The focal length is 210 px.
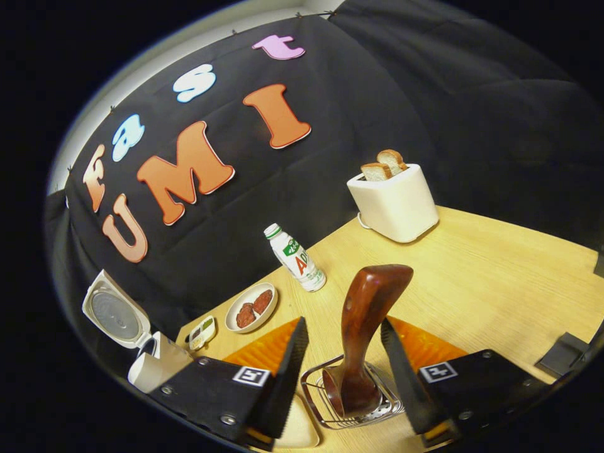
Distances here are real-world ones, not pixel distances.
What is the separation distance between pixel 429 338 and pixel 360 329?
44 millimetres

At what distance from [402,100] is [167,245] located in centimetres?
119.5

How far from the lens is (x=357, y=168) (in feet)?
2.342

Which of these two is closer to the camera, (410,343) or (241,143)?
(410,343)

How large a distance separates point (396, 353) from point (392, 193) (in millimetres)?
318

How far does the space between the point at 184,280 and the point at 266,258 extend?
0.411 meters

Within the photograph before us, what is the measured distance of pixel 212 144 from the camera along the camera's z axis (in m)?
0.617

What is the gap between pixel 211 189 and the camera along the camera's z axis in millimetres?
663

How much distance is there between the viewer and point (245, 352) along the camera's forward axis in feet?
0.287

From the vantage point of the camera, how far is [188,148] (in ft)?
1.976

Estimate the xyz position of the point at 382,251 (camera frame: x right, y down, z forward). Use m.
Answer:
(0.181, 0.064, 0.425)

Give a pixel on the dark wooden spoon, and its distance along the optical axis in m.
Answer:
(369,308), 0.081 m

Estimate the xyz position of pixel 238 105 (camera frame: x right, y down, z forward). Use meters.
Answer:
(-0.259, -0.495, 0.587)

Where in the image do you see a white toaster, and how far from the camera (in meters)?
(395, 202), 0.342 meters

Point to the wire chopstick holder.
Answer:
(389,409)

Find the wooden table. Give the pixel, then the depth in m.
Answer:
[501,283], 0.162 m

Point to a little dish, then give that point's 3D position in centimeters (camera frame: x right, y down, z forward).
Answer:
[202,331], at (-36.4, 39.9, 54.5)

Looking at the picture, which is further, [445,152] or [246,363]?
[445,152]

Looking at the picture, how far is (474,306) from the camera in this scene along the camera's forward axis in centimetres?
17.1

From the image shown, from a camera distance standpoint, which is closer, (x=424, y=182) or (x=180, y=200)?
(x=424, y=182)

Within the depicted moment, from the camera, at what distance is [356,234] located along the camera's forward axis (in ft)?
1.893

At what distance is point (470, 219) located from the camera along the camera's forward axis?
31.2 cm

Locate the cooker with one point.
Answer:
[156, 374]
